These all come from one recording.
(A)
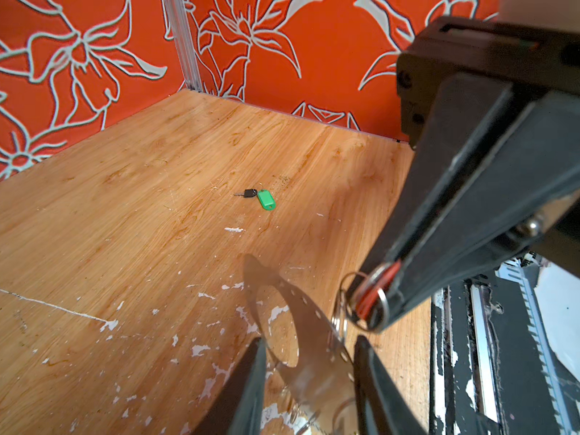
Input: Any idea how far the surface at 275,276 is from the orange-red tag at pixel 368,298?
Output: Looks like 0.263 m.
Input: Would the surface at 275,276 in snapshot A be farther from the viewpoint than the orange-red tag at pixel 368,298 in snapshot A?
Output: yes
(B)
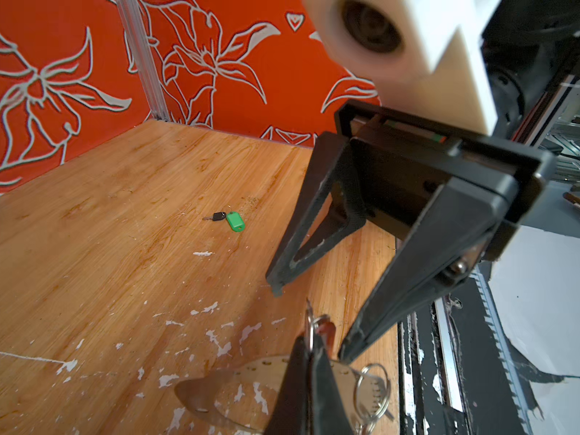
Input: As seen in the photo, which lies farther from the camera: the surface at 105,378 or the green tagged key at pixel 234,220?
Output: The green tagged key at pixel 234,220 is deeper.
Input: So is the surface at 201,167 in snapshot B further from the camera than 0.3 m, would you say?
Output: yes
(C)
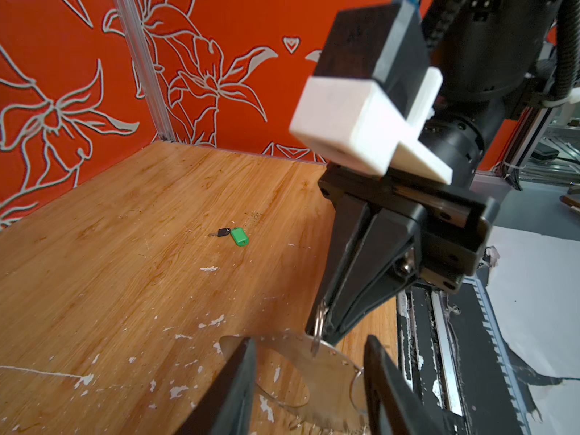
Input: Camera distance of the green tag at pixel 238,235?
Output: 0.463 m, roughly.
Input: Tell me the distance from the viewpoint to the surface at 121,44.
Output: Looks like 0.683 m.
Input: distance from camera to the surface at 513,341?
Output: That's 0.303 m.
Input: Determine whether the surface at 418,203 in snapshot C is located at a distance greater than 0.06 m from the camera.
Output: yes
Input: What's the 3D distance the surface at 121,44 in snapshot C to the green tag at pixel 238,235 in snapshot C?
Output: Straight line: 0.634 m.
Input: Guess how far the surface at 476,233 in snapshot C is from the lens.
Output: Roughly 0.118 m.
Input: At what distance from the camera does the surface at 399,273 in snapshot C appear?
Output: The depth is 0.151 m.
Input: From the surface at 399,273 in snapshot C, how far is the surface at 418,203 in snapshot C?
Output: Somewhere around 0.046 m.
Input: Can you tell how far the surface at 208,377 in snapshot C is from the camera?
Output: Close to 0.293 m.
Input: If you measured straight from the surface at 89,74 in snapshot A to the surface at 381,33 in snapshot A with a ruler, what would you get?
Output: That's roughly 0.656 m.
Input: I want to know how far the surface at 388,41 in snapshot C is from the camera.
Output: Around 0.069 m.
